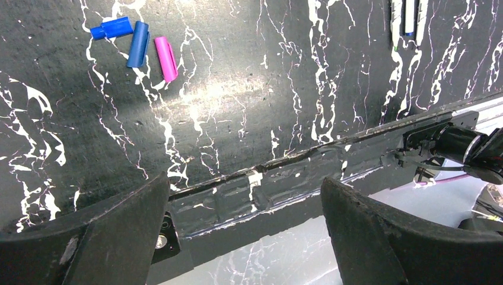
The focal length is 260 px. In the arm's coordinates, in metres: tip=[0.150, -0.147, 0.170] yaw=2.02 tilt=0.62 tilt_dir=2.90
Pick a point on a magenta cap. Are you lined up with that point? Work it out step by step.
Magenta cap: at (165, 50)
Going straight down, the gripper lands at: (186, 109)
Error right in the picture ≈ -0.016 m
Error up in the picture ≈ 0.063 m
Picture right, in the arm's axes = (cos(yaw), sin(yaw)) = (cos(2.02), sin(2.02)) = (-0.434, 0.901)
Picture up, in the arm's axes = (-sin(yaw), cos(yaw)) = (-0.901, -0.434)
Move = error right · picture right + error up · picture up = -0.016 · (-0.434, 0.901) + 0.063 · (-0.901, -0.434) = (-0.050, -0.042) m
New position = tip + move = (0.150, -0.147) + (-0.050, -0.042) = (0.100, -0.189) m
Length of the move = √((-0.050)² + (-0.042)²) = 0.065 m
Lined up (within 0.02 m)? 0.065 ≥ 0.02, so no
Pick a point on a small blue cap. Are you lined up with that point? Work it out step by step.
Small blue cap: at (140, 41)
Going straight down, the gripper lands at: (186, 109)
Error right in the picture ≈ -0.036 m
Error up in the picture ≈ 0.072 m
Picture right, in the arm's axes = (cos(yaw), sin(yaw)) = (cos(2.02), sin(2.02)) = (-0.434, 0.901)
Picture up, in the arm's axes = (-sin(yaw), cos(yaw)) = (-0.901, -0.434)
Move = error right · picture right + error up · picture up = -0.036 · (-0.434, 0.901) + 0.072 · (-0.901, -0.434) = (-0.049, -0.064) m
New position = tip + move = (0.150, -0.147) + (-0.049, -0.064) = (0.101, -0.211) m
Length of the move = √((-0.049)² + (-0.064)²) = 0.081 m
Lined up (within 0.02 m)? 0.081 ≥ 0.02, so no
